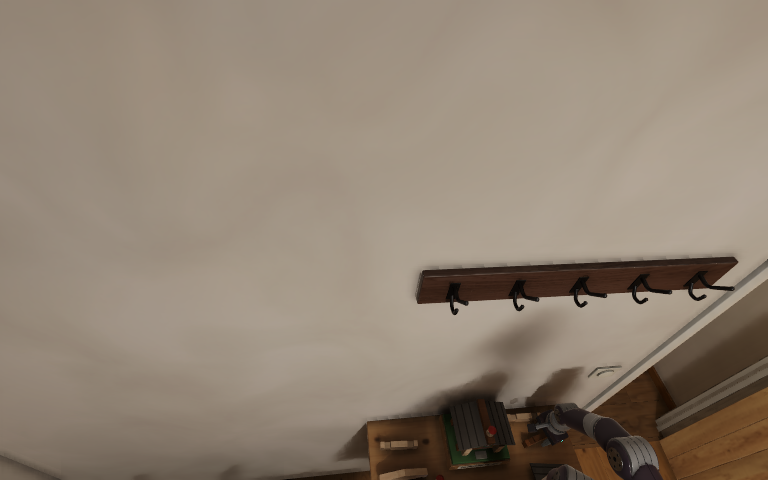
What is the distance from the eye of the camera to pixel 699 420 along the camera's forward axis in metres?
2.028

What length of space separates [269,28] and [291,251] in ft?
1.232

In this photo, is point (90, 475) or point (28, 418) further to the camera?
point (90, 475)

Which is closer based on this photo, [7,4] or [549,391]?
[7,4]

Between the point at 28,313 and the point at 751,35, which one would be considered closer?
the point at 751,35

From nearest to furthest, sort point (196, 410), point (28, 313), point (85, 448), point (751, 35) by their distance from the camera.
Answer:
point (751, 35), point (28, 313), point (196, 410), point (85, 448)

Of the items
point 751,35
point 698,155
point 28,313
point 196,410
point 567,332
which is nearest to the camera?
point 751,35

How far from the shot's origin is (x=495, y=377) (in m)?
1.263

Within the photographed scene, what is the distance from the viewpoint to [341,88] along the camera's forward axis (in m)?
0.490

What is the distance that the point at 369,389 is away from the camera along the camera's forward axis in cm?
122.8

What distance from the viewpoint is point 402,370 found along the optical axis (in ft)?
3.762

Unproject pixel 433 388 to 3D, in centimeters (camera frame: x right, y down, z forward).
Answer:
(16.0, 47.9, 127.8)

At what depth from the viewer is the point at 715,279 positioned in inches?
35.65

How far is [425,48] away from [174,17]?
272mm

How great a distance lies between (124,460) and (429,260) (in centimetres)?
151.9

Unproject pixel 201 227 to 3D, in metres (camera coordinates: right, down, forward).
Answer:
(-0.295, -0.020, 0.641)

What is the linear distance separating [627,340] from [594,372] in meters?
0.205

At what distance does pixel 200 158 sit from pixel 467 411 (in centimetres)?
116.0

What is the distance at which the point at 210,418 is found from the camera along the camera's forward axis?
4.168ft

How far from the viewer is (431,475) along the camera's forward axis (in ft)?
4.414

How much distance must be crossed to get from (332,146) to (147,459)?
160.6 cm

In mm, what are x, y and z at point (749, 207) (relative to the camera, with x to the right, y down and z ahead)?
(692, -62, 751)

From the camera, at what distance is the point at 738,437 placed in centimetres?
177.7
